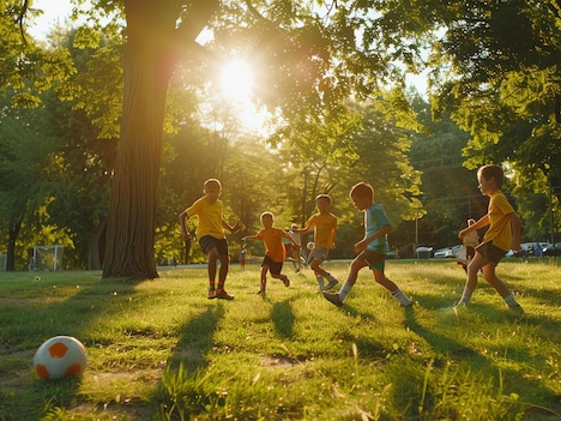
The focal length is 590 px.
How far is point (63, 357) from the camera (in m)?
4.012
